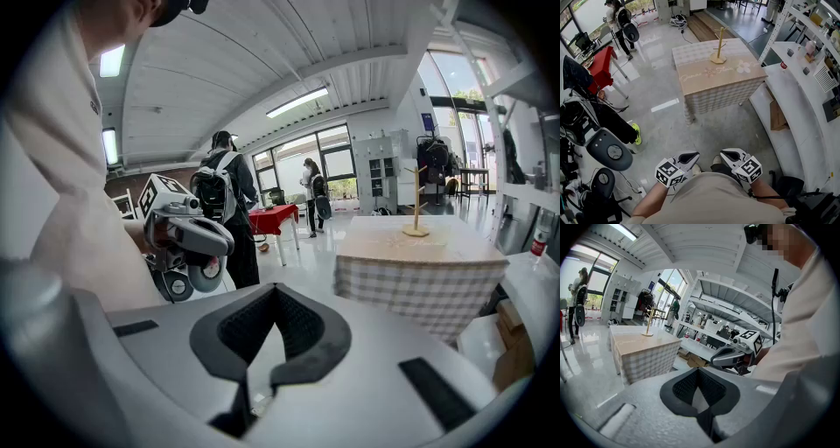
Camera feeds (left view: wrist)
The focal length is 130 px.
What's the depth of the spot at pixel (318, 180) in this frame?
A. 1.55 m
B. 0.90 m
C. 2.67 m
C
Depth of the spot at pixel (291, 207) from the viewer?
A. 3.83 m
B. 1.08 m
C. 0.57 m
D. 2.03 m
D
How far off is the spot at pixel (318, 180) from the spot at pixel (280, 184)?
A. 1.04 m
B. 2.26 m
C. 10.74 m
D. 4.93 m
B
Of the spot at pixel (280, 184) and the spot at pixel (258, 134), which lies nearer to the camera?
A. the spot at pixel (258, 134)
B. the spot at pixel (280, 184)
A
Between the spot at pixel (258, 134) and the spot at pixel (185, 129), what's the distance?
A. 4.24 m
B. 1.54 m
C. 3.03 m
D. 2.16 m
D
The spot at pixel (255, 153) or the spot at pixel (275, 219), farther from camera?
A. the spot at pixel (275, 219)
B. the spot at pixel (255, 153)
B
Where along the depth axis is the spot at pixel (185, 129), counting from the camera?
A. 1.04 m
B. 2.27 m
B
